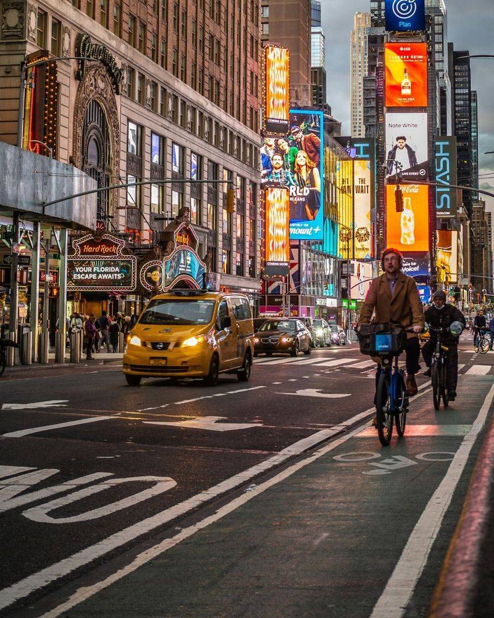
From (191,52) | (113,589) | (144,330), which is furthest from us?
(191,52)

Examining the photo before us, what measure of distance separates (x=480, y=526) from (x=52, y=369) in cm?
2793

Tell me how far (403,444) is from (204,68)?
63.4 meters

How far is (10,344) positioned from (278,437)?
564 inches

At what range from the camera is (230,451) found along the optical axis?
9.91 metres

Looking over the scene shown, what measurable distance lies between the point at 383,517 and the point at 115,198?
47.6 m

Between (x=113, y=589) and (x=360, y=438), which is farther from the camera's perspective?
(x=360, y=438)

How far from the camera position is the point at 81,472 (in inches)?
329

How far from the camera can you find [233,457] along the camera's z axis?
950 centimetres

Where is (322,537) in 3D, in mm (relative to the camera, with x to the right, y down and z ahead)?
(463, 1399, 5754)

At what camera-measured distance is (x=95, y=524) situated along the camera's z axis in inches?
247

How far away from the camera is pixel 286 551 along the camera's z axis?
541 centimetres

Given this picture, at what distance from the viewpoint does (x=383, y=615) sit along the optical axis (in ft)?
13.1

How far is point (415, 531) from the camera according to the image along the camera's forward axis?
5848 mm

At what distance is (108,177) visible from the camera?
172 feet

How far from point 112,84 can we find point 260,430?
43373mm

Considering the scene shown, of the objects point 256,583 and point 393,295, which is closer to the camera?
point 256,583

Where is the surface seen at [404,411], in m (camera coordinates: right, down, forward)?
(1.80, 1.16, 10.73)

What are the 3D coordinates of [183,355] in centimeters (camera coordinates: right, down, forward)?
(-132, 96, 1945)

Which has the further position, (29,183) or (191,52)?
(191,52)

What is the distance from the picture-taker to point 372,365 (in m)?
29.0

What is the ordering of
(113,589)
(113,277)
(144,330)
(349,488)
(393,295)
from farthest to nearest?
(113,277) → (144,330) → (393,295) → (349,488) → (113,589)

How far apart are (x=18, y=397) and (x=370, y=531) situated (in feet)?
37.8
